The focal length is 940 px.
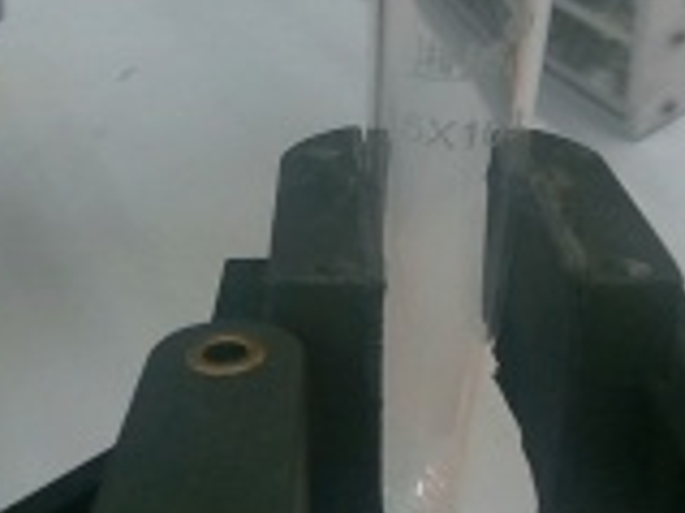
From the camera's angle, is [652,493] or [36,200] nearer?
[652,493]

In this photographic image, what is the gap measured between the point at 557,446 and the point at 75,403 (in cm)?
24.2

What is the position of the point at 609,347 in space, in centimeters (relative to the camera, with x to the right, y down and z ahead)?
(2.2, 0.7, 7.7)

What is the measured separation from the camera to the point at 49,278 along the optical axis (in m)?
0.339

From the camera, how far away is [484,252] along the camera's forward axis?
0.089 metres

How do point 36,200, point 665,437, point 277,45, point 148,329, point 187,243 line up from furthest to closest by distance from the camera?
point 277,45, point 36,200, point 187,243, point 148,329, point 665,437

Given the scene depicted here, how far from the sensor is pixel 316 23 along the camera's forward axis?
42.7 centimetres

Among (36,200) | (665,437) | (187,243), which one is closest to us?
(665,437)

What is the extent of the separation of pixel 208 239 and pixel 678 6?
7.18 inches

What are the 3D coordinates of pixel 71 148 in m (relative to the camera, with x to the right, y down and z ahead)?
(-0.112, -0.045, 0.389)

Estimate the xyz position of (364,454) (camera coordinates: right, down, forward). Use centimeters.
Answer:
(0.2, 1.7, 8.2)

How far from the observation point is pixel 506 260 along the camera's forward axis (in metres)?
0.090

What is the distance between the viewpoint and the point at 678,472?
0.075 meters

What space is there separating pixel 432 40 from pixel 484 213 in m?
0.017

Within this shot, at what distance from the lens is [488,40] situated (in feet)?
0.256

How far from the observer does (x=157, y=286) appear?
0.328m

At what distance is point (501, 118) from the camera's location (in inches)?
3.23

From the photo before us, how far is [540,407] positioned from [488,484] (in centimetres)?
18.1

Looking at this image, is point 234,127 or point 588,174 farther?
point 234,127

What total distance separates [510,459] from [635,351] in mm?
192

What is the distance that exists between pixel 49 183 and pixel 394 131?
1.036 feet

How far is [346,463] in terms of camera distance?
8.2 centimetres

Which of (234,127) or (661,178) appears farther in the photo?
(234,127)
